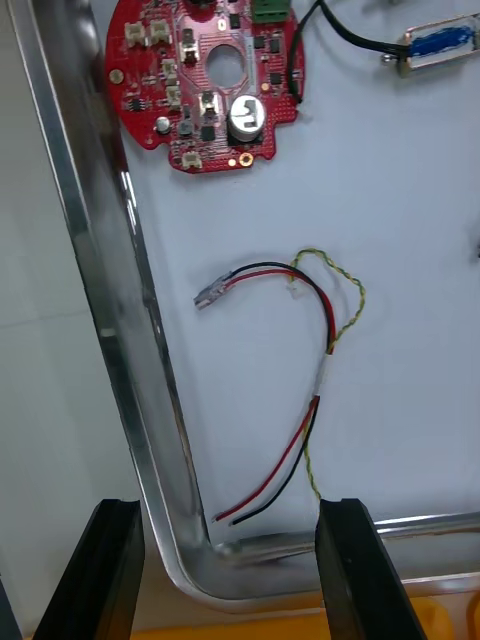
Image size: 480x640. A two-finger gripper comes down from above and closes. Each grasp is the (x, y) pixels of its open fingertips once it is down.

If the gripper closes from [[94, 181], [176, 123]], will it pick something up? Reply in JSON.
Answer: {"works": false, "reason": "misses"}

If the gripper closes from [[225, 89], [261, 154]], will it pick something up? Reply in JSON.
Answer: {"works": true}

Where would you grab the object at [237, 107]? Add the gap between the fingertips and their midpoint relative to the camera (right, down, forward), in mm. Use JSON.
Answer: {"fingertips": [[205, 105], [283, 137]], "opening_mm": 39, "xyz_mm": [6, -91, 182]}

